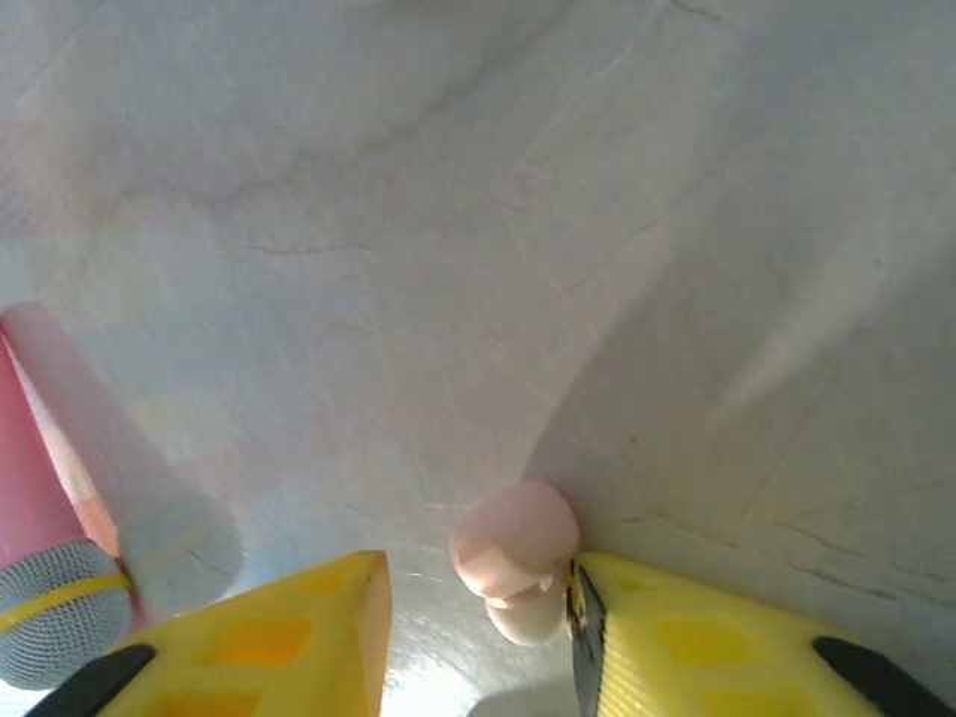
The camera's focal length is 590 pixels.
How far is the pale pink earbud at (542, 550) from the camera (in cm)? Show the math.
Real size ≈ 1.9 cm
Endpoints: (480, 596), (577, 525)
Apparent size = √((577 − 480)² + (596 − 525)²) = 120 px
Distance = focal length × real size ÷ apparent size = 590 × 1.9 ÷ 120 = 9.3 cm
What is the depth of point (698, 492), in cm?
7.7
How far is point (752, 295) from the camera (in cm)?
6.7
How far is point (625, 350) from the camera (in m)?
0.079
